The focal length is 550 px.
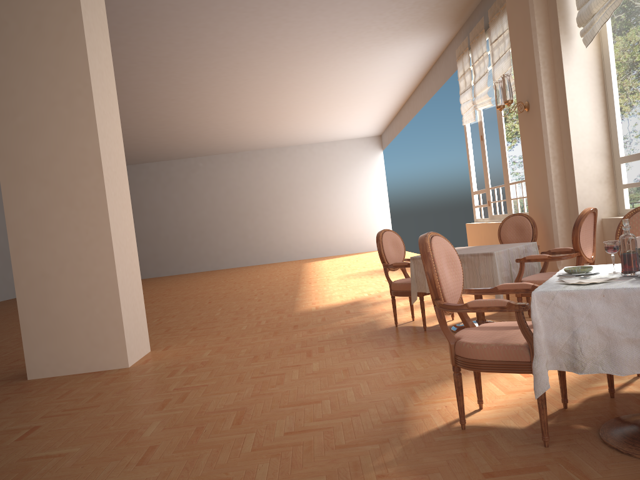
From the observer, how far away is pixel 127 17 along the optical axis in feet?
23.4

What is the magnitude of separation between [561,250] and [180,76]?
25.1ft

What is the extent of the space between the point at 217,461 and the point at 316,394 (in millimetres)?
977

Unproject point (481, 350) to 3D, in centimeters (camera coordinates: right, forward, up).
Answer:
(70, 240, -45)

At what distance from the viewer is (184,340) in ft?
19.3

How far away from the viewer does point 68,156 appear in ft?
15.8

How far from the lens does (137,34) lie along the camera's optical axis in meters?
7.70

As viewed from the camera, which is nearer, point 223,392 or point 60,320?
point 223,392

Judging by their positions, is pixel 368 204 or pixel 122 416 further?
pixel 368 204

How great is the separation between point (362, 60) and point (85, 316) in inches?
288

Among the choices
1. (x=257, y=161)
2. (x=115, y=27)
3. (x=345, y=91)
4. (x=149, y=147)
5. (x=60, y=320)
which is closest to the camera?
(x=60, y=320)

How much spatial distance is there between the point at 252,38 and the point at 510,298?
17.7 feet

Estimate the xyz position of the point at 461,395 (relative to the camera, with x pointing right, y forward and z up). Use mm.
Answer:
(657, 2571, -689)

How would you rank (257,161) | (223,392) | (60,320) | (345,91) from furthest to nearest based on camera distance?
(257,161), (345,91), (60,320), (223,392)

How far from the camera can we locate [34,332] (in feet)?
15.9

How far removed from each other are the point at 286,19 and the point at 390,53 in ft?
9.25

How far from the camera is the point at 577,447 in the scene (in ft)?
7.43

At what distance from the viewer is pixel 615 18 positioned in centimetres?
465

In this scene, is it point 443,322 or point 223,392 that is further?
point 223,392

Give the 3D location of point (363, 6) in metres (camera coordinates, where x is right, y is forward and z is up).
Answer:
(0.60, 7.70, 3.34)

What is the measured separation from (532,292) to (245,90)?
1010 cm

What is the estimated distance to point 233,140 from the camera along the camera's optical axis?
1701cm

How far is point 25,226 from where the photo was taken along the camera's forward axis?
4.82 m
